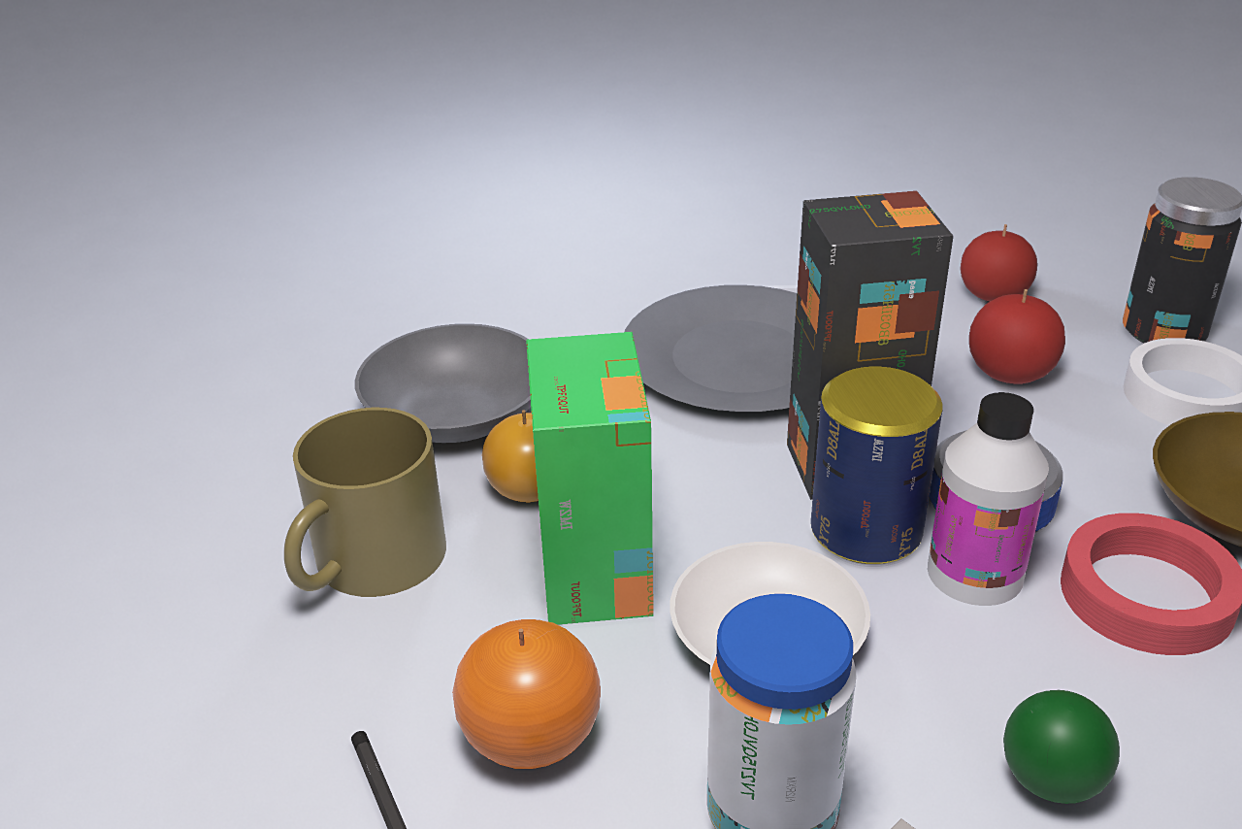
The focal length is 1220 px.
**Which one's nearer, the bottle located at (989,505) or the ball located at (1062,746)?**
The ball.

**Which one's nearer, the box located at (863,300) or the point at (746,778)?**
The point at (746,778).

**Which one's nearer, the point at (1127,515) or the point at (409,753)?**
The point at (409,753).

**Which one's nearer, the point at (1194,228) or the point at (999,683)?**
The point at (999,683).

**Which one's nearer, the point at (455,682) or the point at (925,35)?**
The point at (455,682).

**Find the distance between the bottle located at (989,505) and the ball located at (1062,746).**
Approximately 15.5 cm.

